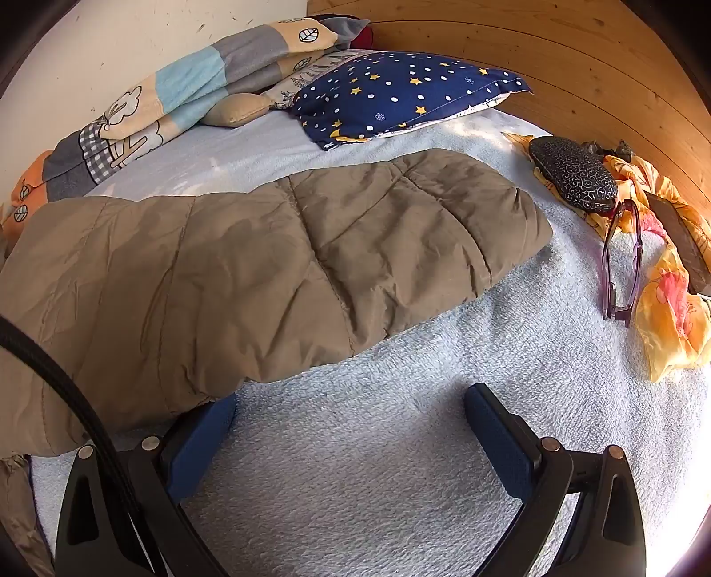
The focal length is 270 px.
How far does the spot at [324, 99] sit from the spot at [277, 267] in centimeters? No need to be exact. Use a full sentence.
The vector from the spot at [277, 267] to the spot at [324, 99] has a length of 34 centimeters.
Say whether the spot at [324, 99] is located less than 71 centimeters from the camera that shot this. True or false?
true
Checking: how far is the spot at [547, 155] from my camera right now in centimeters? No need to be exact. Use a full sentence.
From the lens, the spot at [547, 155] is about 20 centimeters away.
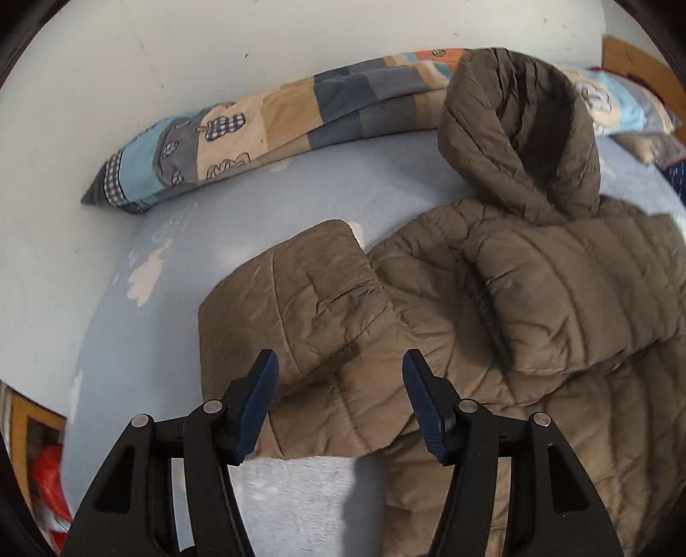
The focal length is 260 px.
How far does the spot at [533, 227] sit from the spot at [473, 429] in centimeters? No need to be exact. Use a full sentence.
The vector from the spot at [473, 429] to the spot at [533, 227] has a length of 24 centimeters.
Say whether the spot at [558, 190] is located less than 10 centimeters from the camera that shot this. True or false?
false
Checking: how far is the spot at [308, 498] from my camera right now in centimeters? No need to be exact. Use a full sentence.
From the lens, the spot at [308, 498] is about 17 centimeters away.
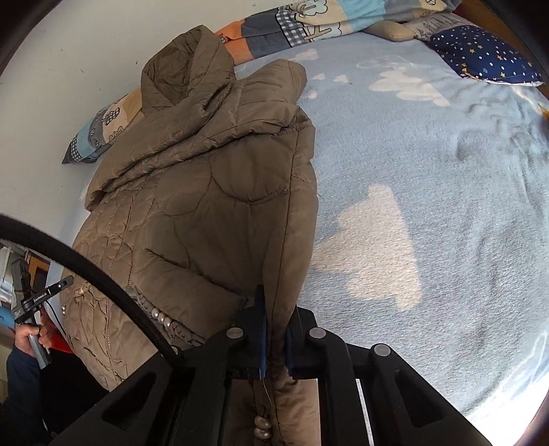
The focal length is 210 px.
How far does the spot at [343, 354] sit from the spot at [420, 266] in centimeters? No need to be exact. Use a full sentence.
The vector from the spot at [420, 266] to the spot at [343, 354] has a length of 10 centimeters.
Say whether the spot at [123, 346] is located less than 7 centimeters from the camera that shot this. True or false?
false
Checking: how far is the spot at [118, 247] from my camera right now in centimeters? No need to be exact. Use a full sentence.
From the lens, the spot at [118, 247] is about 24 centimeters away.
